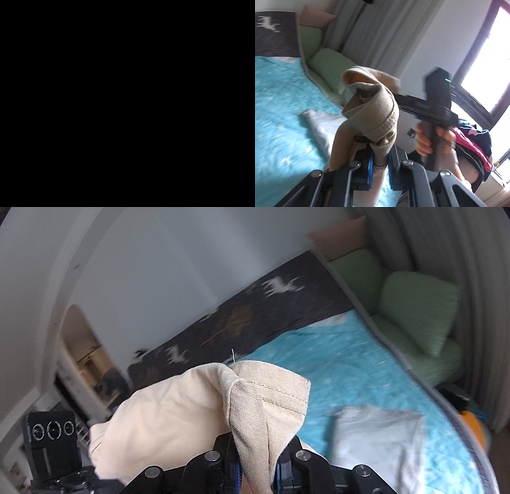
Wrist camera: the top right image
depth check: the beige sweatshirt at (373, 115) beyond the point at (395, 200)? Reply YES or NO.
NO

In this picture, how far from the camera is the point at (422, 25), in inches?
29.9 in

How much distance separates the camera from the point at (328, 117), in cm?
50.4 cm

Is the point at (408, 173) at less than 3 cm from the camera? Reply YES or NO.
NO

